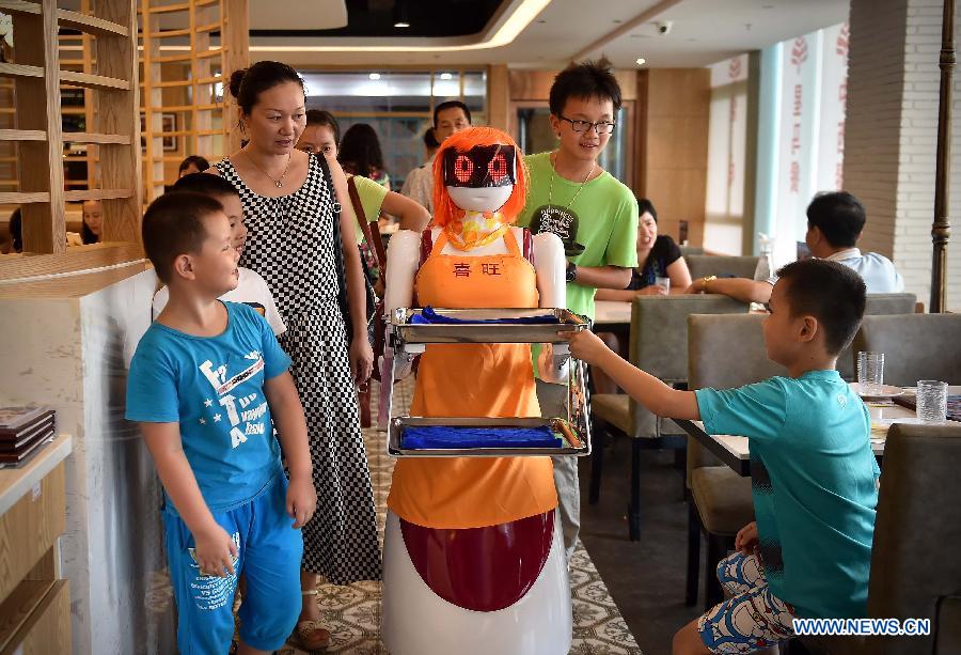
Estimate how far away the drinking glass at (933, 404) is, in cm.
244.0
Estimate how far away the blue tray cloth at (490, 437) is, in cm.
182.2
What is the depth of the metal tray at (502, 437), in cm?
179.8
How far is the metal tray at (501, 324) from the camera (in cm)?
167.2
